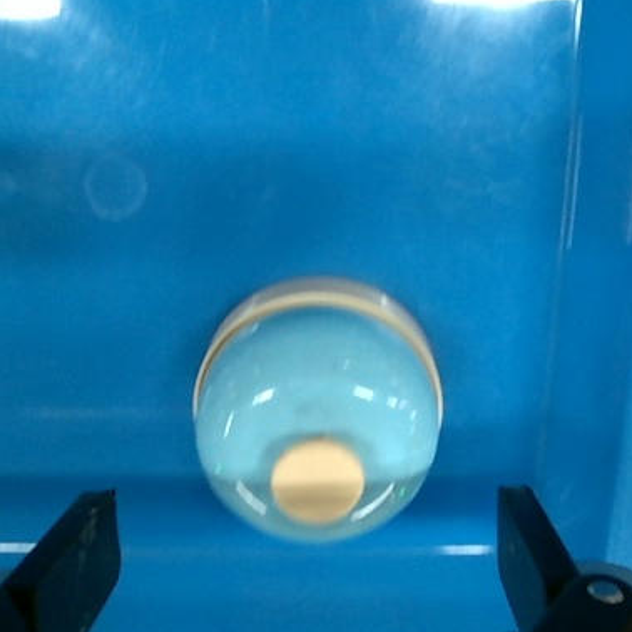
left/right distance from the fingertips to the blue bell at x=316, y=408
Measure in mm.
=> 4 mm right.
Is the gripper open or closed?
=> Open
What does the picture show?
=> A shiny, rounded light-blue object with a tan circle on it sits on a glossy blue surface, between two dark gripper fingers.
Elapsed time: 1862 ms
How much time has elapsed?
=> 1862 ms
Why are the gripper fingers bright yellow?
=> They aren't yellow; the gripper fingers are black.
